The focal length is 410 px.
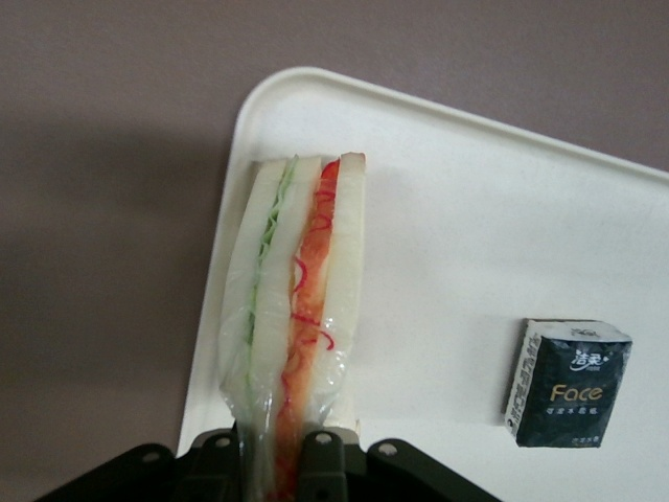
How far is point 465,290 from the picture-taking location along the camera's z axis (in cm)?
23.5

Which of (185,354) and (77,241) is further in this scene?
(185,354)

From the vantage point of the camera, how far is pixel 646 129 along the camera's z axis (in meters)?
0.217

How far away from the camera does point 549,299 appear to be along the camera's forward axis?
0.241 m

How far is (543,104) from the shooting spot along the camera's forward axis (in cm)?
21.0

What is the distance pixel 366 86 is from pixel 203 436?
0.166 meters

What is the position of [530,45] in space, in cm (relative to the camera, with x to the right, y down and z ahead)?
(9.7, -10.5, 20.2)

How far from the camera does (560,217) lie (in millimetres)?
227

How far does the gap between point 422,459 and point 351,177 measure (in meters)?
0.107

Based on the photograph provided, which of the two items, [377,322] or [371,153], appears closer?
[371,153]

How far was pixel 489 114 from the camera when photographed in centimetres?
20.9

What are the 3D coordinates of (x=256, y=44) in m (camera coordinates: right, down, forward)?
(-0.038, -0.101, 0.192)

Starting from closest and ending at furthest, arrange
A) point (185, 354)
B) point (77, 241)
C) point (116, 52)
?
1. point (116, 52)
2. point (77, 241)
3. point (185, 354)

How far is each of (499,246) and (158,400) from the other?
0.218m

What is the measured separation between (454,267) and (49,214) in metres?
0.217

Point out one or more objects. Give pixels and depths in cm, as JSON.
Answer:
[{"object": "sandwich", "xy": [295, 304], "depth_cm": 14.0}, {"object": "small dark tissue packet", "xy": [568, 383], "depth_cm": 22.5}]

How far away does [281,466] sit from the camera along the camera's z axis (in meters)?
0.118

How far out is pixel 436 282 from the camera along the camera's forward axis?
0.760 ft
